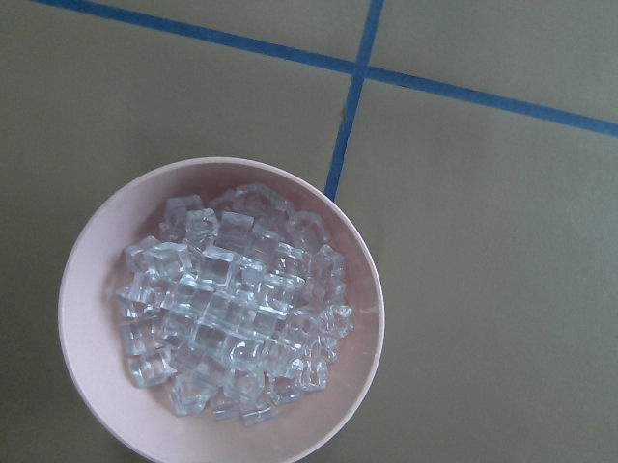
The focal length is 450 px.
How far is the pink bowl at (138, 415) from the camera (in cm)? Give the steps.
Real size ≈ 20.1 cm
Edge pixels: (59, 310), (383, 310)
Size in pixels = 383 - 59 = 324 px
Depth = focal length * real size / size in pixels = 450 * 20.1 / 324 = 27.9 cm
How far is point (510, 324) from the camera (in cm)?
37.0
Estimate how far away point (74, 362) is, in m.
0.281
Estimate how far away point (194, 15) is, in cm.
35.9
